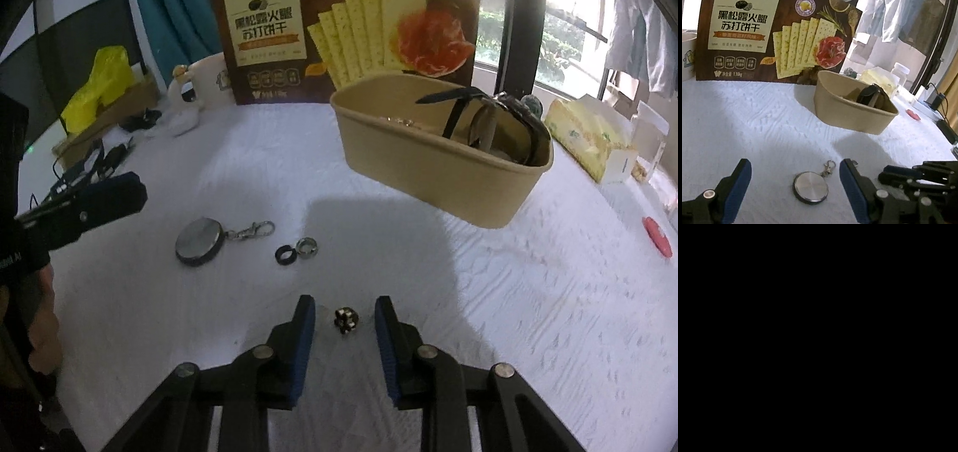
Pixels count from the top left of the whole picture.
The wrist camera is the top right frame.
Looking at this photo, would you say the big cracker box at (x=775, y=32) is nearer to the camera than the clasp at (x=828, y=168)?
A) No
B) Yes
A
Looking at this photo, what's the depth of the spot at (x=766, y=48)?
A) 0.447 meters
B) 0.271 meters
B
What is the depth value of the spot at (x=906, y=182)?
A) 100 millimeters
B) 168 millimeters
B
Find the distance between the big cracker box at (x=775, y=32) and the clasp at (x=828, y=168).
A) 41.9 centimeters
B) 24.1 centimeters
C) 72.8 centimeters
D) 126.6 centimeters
B
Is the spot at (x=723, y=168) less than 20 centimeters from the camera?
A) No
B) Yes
B
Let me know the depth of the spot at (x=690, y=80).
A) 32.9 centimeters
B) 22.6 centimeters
B
